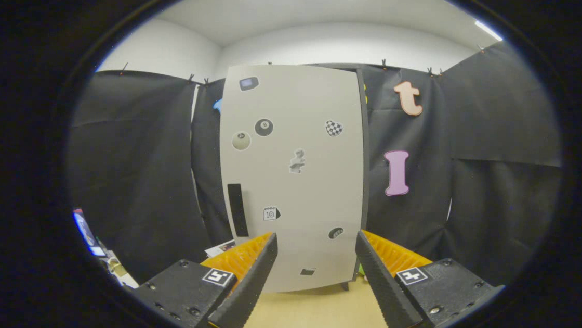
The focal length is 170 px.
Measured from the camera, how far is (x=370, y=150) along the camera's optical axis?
95.8cm

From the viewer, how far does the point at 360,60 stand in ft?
3.218

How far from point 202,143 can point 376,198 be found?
4.159 feet

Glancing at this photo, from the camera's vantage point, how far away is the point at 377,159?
3.103 ft

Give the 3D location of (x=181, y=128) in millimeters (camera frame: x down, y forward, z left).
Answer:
(-308, 1059, 823)

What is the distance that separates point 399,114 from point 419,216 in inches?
31.30

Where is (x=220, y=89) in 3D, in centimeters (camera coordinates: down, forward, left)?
(-68.1, 116.6, 58.5)

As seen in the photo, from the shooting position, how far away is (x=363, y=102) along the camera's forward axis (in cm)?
41.3

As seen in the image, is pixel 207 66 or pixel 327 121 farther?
pixel 207 66

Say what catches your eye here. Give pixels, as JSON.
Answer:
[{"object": "tall pale grey shoe cabinet", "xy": [293, 176]}, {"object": "light wooden floor", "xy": [311, 315]}]

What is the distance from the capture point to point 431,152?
0.832 m

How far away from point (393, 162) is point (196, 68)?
5.939 feet

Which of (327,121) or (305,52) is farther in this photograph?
(305,52)

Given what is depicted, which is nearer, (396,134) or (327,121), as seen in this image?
(327,121)

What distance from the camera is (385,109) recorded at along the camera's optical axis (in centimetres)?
92.3

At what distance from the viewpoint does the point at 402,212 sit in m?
0.896

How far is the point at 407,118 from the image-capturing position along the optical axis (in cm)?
87.9

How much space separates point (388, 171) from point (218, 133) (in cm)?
117.4
